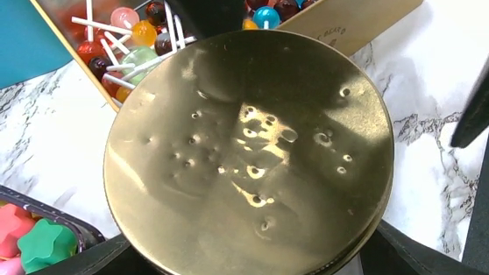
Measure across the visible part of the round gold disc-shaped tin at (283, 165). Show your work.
Actual span ≈ 7.9 cm
Edge pixels: (104, 165), (392, 165)
Span in pixels = 392 - 104 = 288 px
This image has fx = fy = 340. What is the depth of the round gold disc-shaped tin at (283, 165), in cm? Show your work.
Distance from the camera = focal length · actual span / span in pixels = 340 · 7.9 / 288 = 9.3 cm
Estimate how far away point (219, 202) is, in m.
0.09
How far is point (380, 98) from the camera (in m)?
0.10
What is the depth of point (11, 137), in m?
0.18
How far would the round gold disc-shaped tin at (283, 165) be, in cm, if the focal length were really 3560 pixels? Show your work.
Distance from the camera = focal length · actual span / span in pixels = 3560 · 7.9 / 288 = 97.7 cm
